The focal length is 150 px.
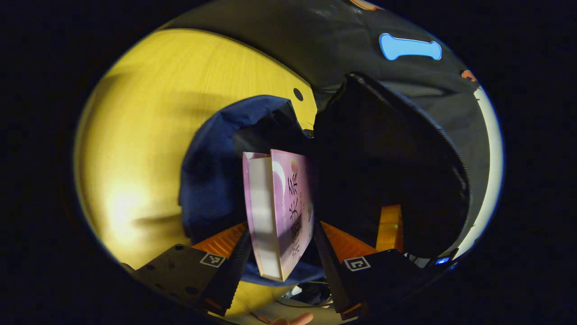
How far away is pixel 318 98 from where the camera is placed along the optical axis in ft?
1.939

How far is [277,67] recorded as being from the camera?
1.086ft

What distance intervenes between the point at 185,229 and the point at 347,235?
0.589ft

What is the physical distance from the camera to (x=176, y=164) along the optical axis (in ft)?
0.447

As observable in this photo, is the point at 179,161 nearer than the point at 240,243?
No

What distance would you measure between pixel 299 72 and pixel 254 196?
0.497 m

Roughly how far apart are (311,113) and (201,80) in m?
0.380

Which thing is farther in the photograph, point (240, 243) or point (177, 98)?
point (177, 98)

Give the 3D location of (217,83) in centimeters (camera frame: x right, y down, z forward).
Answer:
(-11.9, -15.4, 18.3)

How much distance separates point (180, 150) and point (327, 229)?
195mm

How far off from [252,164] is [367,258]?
10.9 cm

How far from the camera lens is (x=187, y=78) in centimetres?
13.5

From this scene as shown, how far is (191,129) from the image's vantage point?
0.505 ft

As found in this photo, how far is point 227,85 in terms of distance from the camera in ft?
0.656

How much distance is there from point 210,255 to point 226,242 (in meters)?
0.028

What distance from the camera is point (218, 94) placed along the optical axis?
0.187 metres

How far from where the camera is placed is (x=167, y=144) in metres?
0.127

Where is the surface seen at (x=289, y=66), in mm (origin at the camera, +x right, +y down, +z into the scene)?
(0, -364, 368)

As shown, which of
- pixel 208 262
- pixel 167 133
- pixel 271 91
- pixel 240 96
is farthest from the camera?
pixel 271 91

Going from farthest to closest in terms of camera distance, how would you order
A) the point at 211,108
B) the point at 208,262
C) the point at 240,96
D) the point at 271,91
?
the point at 271,91
the point at 240,96
the point at 211,108
the point at 208,262

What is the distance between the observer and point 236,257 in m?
0.078

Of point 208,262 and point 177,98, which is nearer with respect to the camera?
point 208,262

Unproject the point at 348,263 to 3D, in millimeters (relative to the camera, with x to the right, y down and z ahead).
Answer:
(36, 68, 64)
